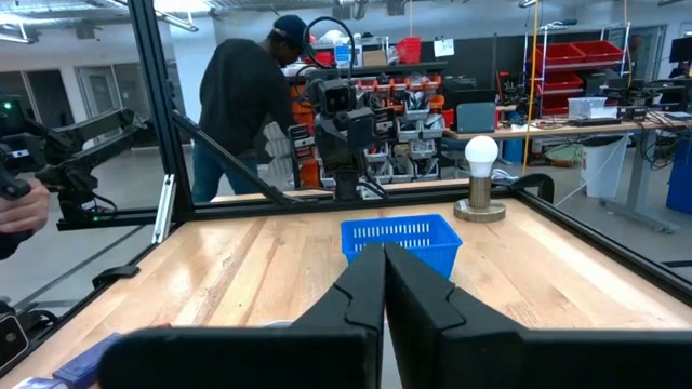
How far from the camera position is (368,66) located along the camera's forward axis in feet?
7.067

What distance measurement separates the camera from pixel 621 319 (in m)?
0.364

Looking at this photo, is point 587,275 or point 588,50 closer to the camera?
point 587,275

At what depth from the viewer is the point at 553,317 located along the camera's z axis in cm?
37.5

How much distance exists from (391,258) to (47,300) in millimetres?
2725

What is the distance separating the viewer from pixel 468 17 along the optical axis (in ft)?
13.515

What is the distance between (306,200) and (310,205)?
0.021 meters

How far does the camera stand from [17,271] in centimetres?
241.9

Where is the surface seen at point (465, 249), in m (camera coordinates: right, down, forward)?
(0.182, 0.082, 0.541)

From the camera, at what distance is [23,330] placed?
370mm

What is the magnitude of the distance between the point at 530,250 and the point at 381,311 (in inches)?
20.99

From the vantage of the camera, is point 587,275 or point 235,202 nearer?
point 587,275

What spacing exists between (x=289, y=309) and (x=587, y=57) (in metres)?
4.299

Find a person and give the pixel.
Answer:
(243,103)

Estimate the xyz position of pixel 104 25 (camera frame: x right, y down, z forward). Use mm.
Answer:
(-2955, -2076, 4210)

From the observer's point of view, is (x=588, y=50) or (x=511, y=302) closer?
(x=511, y=302)

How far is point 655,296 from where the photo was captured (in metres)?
0.394

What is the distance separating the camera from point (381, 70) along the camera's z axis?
2158mm
